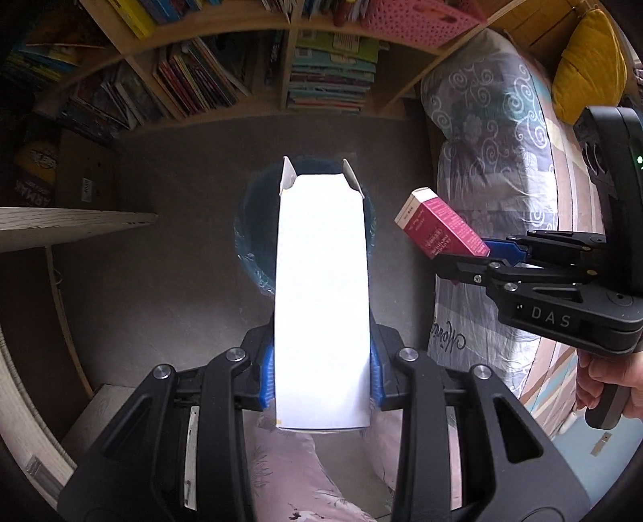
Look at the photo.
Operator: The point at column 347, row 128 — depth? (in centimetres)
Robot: 67.1
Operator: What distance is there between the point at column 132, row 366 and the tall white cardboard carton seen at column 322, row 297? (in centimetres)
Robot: 87.6
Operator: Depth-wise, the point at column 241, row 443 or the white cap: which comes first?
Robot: Not found
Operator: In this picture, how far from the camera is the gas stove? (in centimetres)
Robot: Not in view
